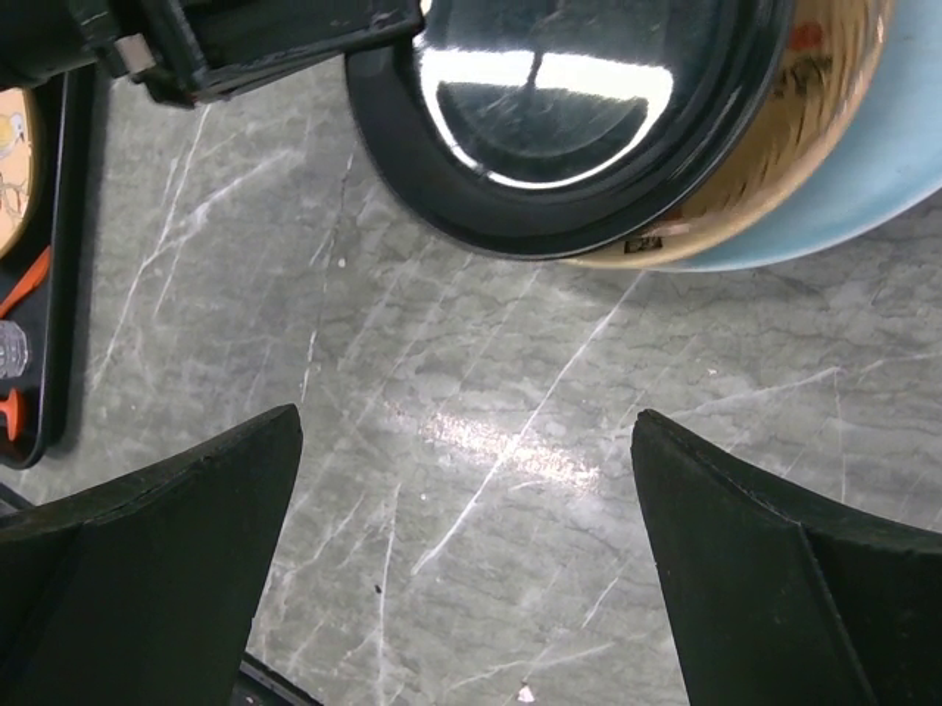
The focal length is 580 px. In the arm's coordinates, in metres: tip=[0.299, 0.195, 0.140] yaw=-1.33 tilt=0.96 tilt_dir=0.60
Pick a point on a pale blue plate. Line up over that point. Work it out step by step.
Pale blue plate: at (885, 168)
Spot straight below the gripper: (600, 391)
Error right in the picture: about 0.103 m
Error up in the picture: about 0.075 m
Picture right, in the arm's axes = (cos(yaw), sin(yaw)) = (cos(-1.33), sin(-1.33)) = (0.238, -0.971)
Picture up, in the arm's axes = (-sin(yaw), cos(yaw)) = (0.971, 0.238)
Move = error right * picture right + error up * picture up = 0.103 * (0.238, -0.971) + 0.075 * (0.971, 0.238) = (0.097, -0.082) m
Goal = tip + move = (0.299, 0.195) + (0.097, -0.082) = (0.396, 0.113) m
Distance to move = sqrt(0.097^2 + (-0.082)^2) = 0.127 m
Lined up before moving (within 0.02 m)? 0.127 >= 0.02, so no
